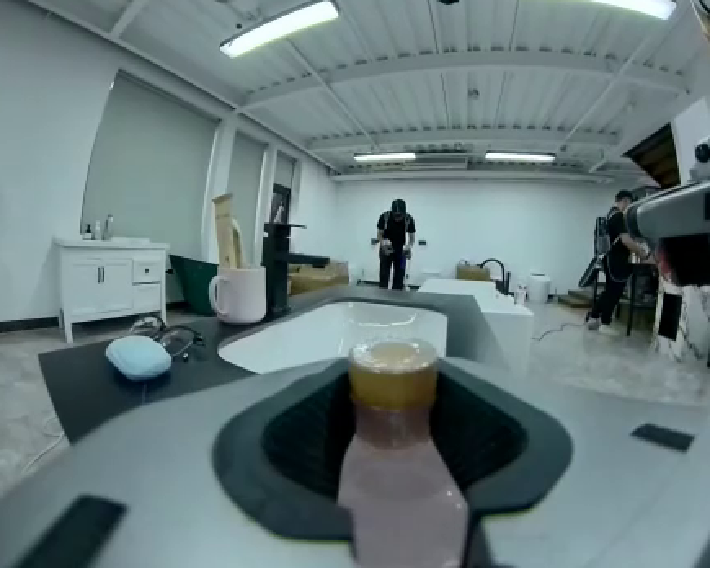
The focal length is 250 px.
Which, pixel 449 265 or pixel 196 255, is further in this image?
pixel 449 265

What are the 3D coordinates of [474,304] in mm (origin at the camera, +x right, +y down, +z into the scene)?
(323, 63, 628)

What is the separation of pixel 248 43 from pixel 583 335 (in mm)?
4427

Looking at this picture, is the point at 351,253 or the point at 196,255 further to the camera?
the point at 351,253

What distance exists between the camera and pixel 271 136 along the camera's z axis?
342.2 centimetres

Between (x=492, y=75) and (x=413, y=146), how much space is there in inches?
77.05

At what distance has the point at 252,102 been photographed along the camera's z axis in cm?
253.1

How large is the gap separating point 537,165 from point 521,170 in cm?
34.3

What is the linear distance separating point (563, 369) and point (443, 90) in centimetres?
313.4

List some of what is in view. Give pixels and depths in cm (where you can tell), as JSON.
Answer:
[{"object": "white mug", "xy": [237, 297], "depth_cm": 38.1}, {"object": "counter", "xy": [93, 381]}, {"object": "pinkish bottle", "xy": [395, 495]}]

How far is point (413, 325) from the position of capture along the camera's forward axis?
56.4cm

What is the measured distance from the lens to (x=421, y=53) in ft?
5.415

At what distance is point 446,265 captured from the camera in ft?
14.189

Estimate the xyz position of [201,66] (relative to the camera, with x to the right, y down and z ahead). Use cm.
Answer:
(-182.8, -232.8, 191.7)

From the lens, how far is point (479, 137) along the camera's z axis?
2.893 metres

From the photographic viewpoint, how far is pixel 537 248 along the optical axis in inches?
145.64

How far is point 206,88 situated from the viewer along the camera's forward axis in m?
2.118

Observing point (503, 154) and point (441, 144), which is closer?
point (503, 154)
